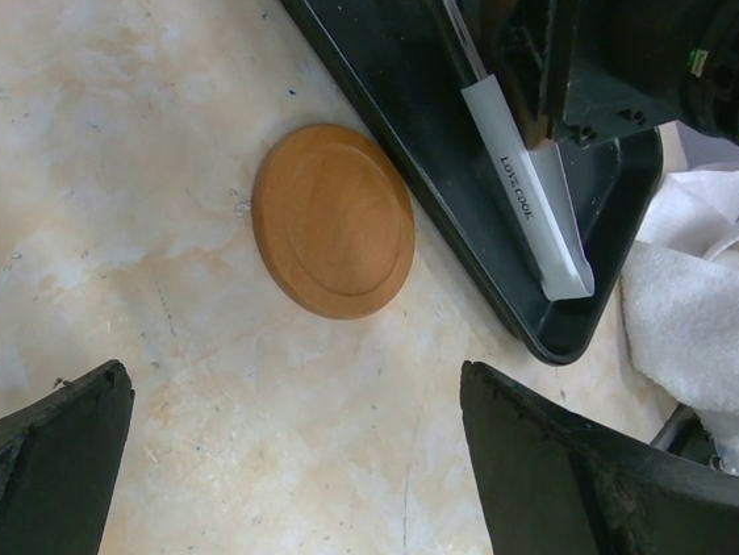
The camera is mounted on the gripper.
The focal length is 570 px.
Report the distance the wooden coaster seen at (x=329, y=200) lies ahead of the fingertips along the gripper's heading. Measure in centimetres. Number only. 12.0
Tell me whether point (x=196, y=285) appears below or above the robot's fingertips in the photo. above
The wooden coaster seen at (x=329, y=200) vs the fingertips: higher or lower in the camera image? higher
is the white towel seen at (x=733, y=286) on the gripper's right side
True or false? true
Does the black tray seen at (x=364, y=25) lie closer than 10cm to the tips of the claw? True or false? false
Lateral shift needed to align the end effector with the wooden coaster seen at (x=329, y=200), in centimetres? right 1.5
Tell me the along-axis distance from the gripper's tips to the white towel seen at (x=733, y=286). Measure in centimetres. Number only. 17.2
